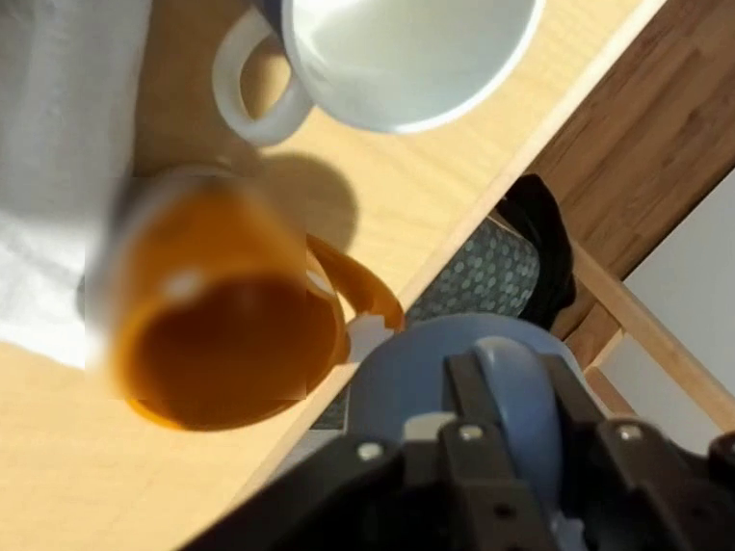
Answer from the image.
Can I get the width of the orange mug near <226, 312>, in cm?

9.4 centimetres, roughly.

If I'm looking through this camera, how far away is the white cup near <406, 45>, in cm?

Roughly 24.4 centimetres.

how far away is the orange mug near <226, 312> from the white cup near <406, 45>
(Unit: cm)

They're about 13.8 centimetres apart.

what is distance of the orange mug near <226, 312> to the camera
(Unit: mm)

That's 315 millimetres.

